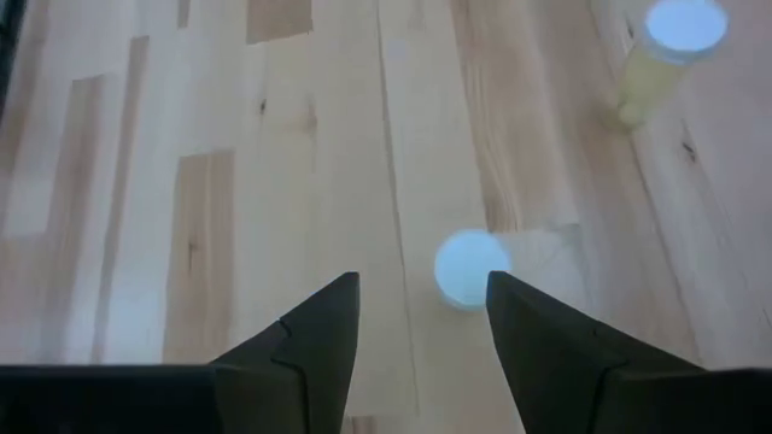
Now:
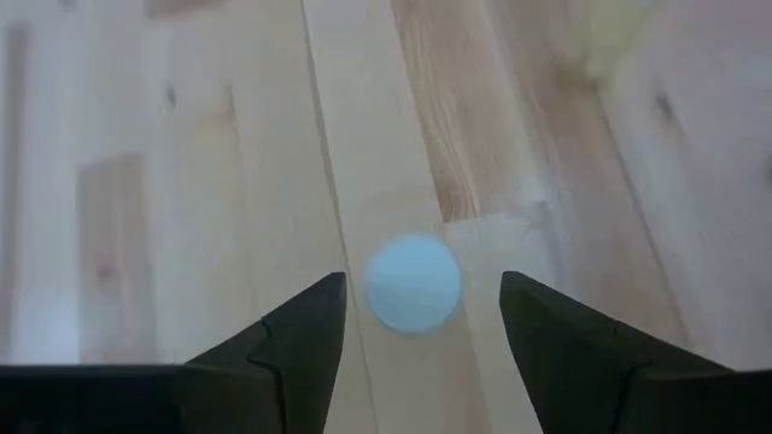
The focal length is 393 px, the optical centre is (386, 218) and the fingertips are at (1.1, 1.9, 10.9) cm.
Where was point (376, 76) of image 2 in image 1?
[440, 103]
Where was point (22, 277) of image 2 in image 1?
[123, 244]
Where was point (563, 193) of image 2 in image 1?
[595, 217]
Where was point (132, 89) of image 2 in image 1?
[229, 97]
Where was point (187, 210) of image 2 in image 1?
[268, 201]
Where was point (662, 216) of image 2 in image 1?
[681, 244]
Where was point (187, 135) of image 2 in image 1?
[273, 139]
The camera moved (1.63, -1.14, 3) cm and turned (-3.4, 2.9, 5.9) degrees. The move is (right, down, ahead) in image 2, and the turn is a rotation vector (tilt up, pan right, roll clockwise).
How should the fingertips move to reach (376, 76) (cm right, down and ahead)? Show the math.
Same point in image 1: (440, 103)
Lens distortion: small
Without the rotation = (440, 103) rotated by (3.4, -2.9, -5.9) degrees = (407, 74)
Disparity in x = 407 - 376 = 31 px
Pixels from centre = 407 - 386 = 21 px
Depth = (focal length · move right - pixels from centre · move ahead) / disparity = (393 · 1.63 - 21 · 3) / 31 = (640.59 - 63) / 31 = 577.59 / 31 = 18.6 cm
Right of the camera = (x - centre x) · depth / focal length = (376 - 386) · 18.6 / 393 = -0.5 cm
Down from the camera = (y - centre y) · depth / focal length = (76 - 218) · 18.6 / 393 = -6.7 cm
From the fingertips = (right, down, depth) - fingertips = (-0.5, -6.7, 18.6) - (1.1, 1.9, 10.9) = (-1.6, -8.6, 7.7) cm
Is that point where the fingertips would close? no
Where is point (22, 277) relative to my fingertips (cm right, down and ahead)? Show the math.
Same point in image 1: (123, 244)
Lens distortion: small
Without the rotation = (123, 244) rotated by (3.4, -2.9, -5.9) degrees = (97, 250)
Disparity in x = 97 - 22 = 75 px
Pixels from centre = 97 - 386 = -289 px
Depth = (focal length · move right - pixels from centre · move ahead) / disparity = (393 · 1.63 - (-289) · 3) / 75 = (640.59 - (-867)) / 75 = 1507.59 / 75 = 20.1 cm
Right of the camera ≈ -18.9 cm
Down from the camera ≈ 3.1 cm
From the fingertips = (right, down, depth) - fingertips = (-18.9, 3.1, 20.1) - (1.1, 1.9, 10.9) = (-20.0, 1.2, 9.2) cm
Is that point where the fingertips would close? no
